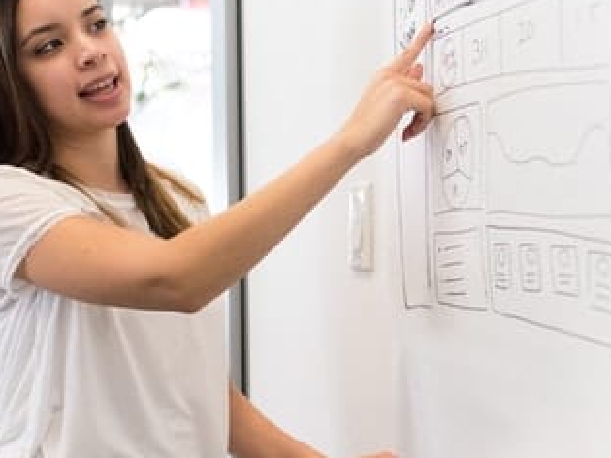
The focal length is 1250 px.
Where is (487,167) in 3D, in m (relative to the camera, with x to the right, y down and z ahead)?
(0.15, -0.05, 1.04)

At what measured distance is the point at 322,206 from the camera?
155 cm

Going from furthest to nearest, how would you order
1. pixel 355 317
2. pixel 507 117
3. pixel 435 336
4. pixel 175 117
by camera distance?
pixel 175 117, pixel 355 317, pixel 435 336, pixel 507 117

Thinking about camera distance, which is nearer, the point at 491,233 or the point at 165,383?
the point at 491,233

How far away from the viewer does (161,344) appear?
1326mm

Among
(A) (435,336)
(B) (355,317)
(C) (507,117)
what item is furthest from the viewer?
(B) (355,317)

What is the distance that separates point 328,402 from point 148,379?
311 millimetres

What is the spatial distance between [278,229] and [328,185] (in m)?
0.06

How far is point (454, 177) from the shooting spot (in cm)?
112

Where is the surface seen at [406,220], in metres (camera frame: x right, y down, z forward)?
(0.10, -0.01, 1.26)

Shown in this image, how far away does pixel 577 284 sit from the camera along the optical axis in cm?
89

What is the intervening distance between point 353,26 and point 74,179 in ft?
1.17

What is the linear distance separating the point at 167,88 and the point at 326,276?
65.7 inches

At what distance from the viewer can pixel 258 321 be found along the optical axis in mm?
1877

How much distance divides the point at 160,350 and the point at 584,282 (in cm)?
58

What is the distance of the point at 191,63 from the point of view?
318 cm

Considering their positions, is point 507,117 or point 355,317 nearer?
point 507,117

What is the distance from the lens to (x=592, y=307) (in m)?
0.86

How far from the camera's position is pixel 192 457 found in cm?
134

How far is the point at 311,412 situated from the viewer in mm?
1623

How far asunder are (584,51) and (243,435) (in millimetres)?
751

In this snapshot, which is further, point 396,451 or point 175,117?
point 175,117

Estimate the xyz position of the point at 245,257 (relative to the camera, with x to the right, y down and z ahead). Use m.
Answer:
(-0.05, 0.03, 1.13)
